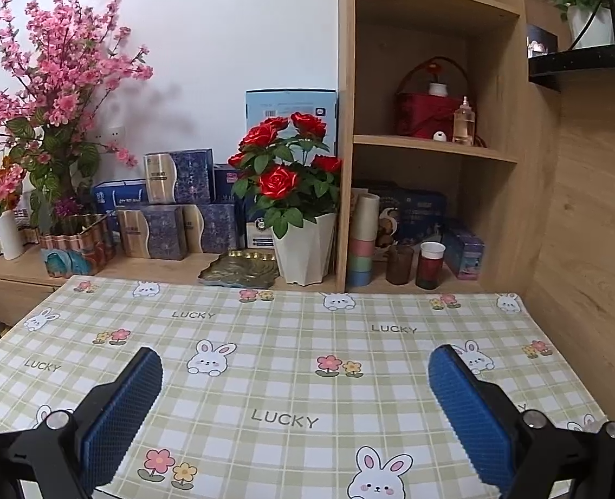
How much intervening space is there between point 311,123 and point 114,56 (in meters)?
0.848

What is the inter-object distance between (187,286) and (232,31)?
0.816 meters

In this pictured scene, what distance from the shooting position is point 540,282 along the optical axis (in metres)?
0.716

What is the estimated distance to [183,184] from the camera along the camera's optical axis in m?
0.931

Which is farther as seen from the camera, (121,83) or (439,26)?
(121,83)

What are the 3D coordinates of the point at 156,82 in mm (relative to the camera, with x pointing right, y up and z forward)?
(-520, 587, 972)

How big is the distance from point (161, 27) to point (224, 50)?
0.268 m

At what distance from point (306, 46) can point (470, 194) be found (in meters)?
0.690

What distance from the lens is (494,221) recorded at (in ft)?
2.595

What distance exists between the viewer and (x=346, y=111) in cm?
65.7

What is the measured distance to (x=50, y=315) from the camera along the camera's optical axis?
60.0 cm

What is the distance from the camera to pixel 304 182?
73.8 cm

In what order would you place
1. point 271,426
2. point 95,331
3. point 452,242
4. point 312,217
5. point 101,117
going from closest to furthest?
point 271,426 < point 95,331 < point 312,217 < point 452,242 < point 101,117

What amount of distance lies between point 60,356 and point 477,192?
1.115 metres

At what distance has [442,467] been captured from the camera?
336 millimetres

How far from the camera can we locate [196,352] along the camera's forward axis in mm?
550

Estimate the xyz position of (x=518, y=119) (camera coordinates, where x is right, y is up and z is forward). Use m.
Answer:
(0.504, 0.313, 0.637)

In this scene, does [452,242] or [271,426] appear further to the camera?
[452,242]

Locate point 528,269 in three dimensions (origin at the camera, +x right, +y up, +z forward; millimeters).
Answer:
(588, -50, 749)

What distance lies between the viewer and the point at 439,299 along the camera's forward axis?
0.740 metres

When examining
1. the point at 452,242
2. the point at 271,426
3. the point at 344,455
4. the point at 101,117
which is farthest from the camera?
the point at 101,117

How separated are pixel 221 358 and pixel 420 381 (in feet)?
1.104

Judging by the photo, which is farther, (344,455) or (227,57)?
(227,57)
